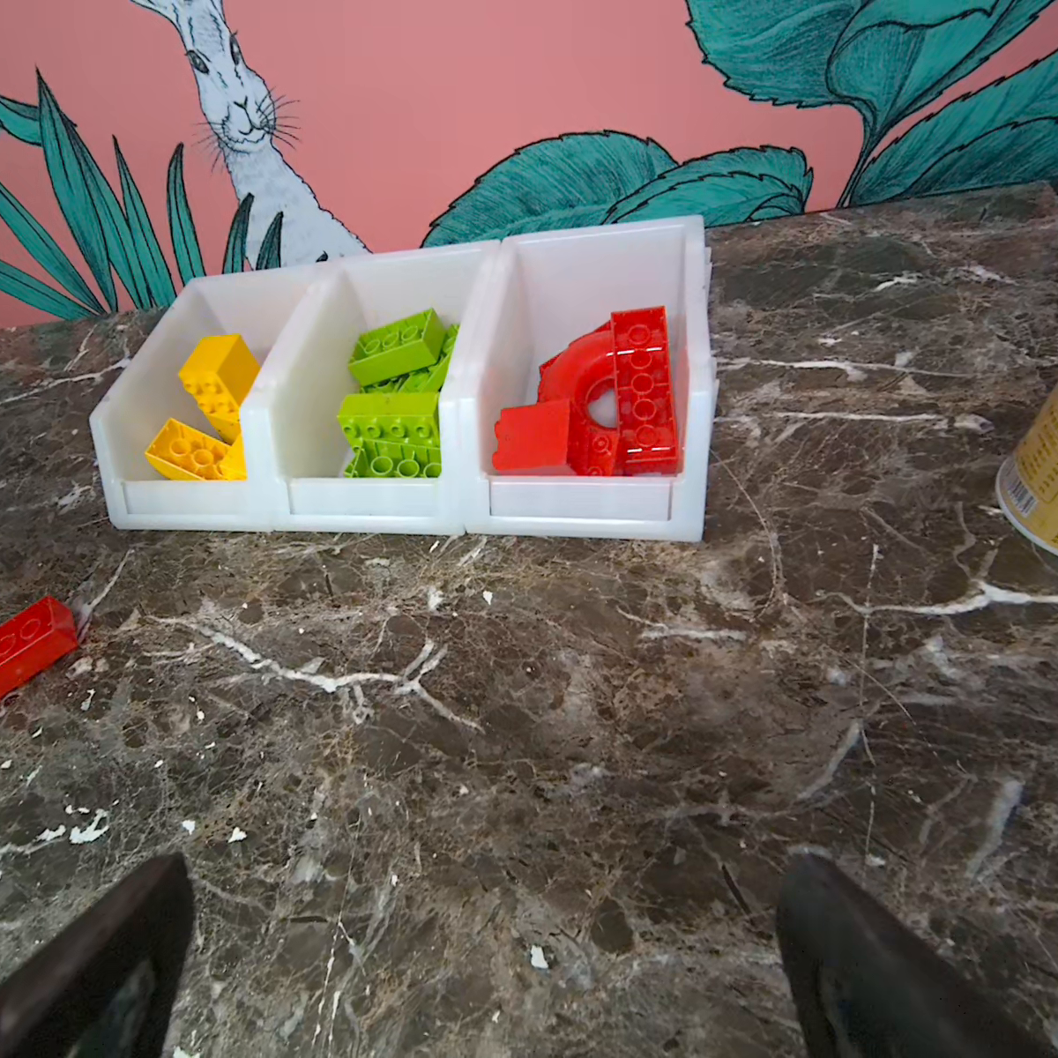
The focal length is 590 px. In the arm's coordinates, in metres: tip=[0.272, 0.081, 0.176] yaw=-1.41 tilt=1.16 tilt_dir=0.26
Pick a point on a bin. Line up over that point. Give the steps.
Bin: at (583, 509)
Where the gripper would land: (576, 991)
Gap right in the image ≈ 0.025 m
Gap up in the image ≈ 0.182 m
Image right, in the arm's axes = (cos(yaw), sin(yaw)) = (cos(-1.41), sin(-1.41)) = (0.160, -0.987)
Image up, in the arm's axes = (-sin(yaw), cos(yaw)) = (0.987, 0.160)
Move = gap right × image right + gap up × image up = 0.025 × (0.160, -0.987) + 0.182 × (0.987, 0.160) = (0.184, 0.004) m
Goal = tip + move = (0.272, 0.081) + (0.184, 0.004) = (0.456, 0.085) m
Distance to move = √(0.184² + 0.004²) = 0.184 m
Lined up already (within 0.02 m)? 0.184 ≥ 0.02, so no
